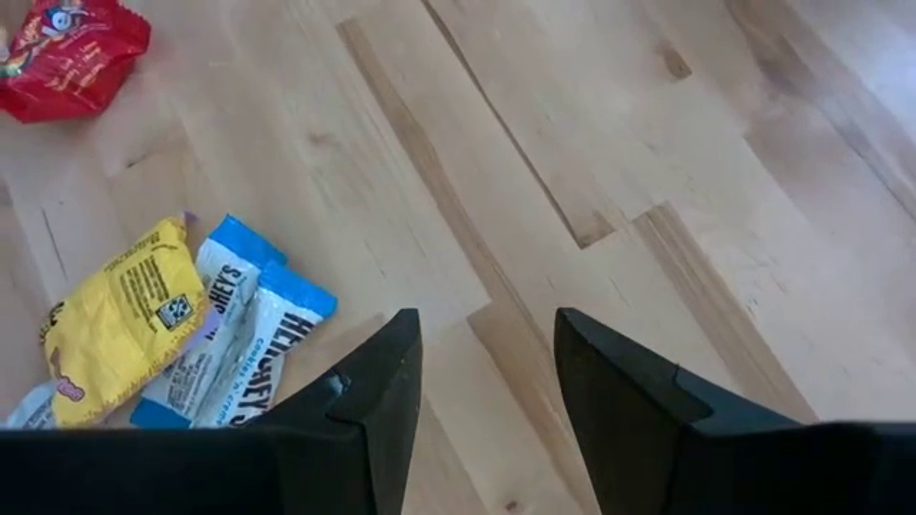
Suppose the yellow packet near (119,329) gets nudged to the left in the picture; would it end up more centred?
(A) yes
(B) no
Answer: B
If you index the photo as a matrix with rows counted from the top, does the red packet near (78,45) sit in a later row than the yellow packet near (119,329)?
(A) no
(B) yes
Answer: A
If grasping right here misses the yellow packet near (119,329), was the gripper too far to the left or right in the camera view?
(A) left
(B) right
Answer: B
